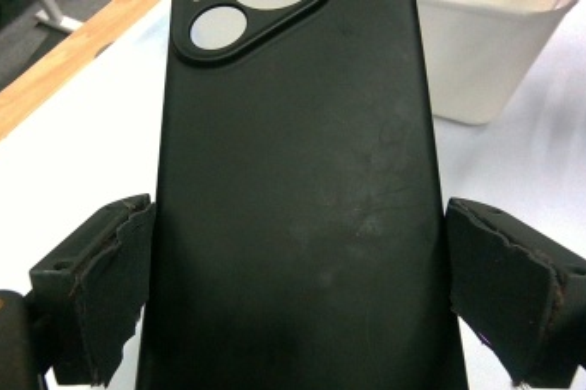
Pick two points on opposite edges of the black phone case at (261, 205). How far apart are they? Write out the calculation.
True size: about 7.0 cm
Edges: (158, 205), (441, 205)
Apparent size = 441 - 158 = 283 px
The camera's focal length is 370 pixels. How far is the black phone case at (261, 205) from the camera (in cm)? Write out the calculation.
Depth = focal length * true size / apparent size = 370 * 7.0 / 283 = 9.2 cm
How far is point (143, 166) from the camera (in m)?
0.300
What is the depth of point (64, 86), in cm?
36.8
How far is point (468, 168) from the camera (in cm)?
26.1
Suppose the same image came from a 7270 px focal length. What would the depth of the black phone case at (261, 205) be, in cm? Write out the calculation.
Depth = focal length * true size / apparent size = 7270 * 7.0 / 283 = 179.8 cm
